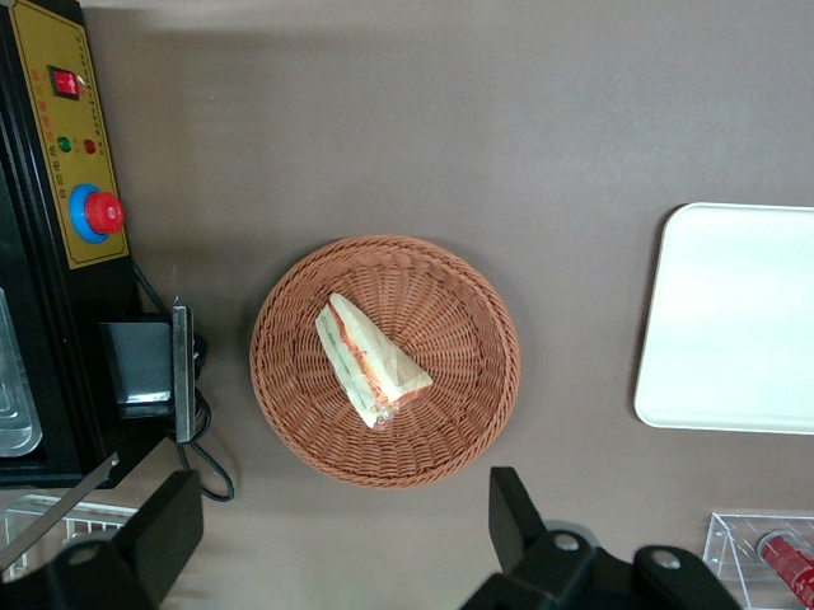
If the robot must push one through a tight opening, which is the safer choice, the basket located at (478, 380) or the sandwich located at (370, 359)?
the sandwich
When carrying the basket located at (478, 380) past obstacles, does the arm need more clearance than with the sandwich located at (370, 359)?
yes
